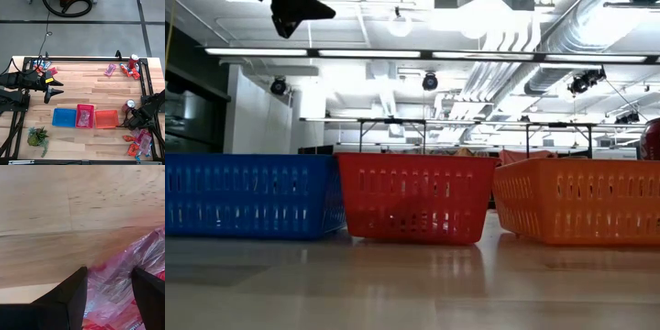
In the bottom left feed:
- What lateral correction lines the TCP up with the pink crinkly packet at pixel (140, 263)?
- right 20 millimetres
